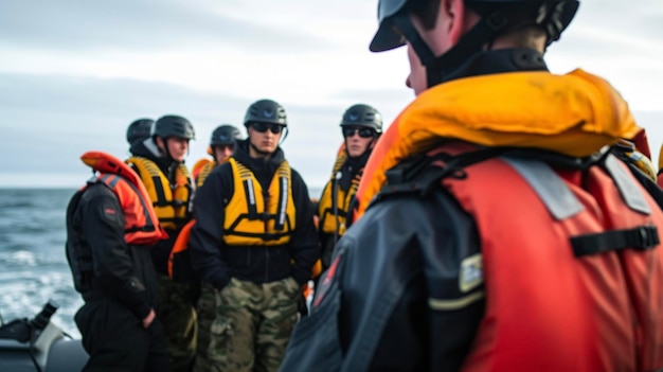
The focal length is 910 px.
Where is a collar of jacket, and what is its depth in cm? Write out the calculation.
Pixel: (505, 118)
Opposite edges: (378, 141), (624, 101)
Size in pixels = sqrt((624 - 378)**2 + (141 - 101)**2) = 249 px
Physical size ~ 48.8 cm
Depth = focal length * physical size / size in pixels = 910 * 48.8 / 249 = 178.3 cm
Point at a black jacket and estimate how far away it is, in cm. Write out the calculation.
Pixel: (250, 255)
Opposite edges: (208, 176), (300, 283)
Size in pixels = sqrt((300 - 208)**2 + (283 - 176)**2) = 141 px
Physical size ~ 65.8 cm
Depth = focal length * physical size / size in pixels = 910 * 65.8 / 141 = 424.7 cm
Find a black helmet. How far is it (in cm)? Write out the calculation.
Pixel: (266, 112)
Opposite edges: (247, 112), (285, 113)
Size in pixels = sqrt((285 - 247)**2 + (113 - 112)**2) = 38 px
Physical size ~ 18.9 cm
Depth = focal length * physical size / size in pixels = 910 * 18.9 / 38 = 452.6 cm
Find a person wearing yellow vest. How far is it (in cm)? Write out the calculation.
Pixel: (345, 174)
Opposite edges: (322, 269), (366, 106)
Size in pixels = sqrt((366 - 322)**2 + (269 - 106)**2) = 169 px
Physical size ~ 89.5 cm
Depth = focal length * physical size / size in pixels = 910 * 89.5 / 169 = 481.9 cm
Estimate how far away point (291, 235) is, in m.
4.365
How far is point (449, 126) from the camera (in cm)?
181.0
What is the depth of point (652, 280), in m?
1.799
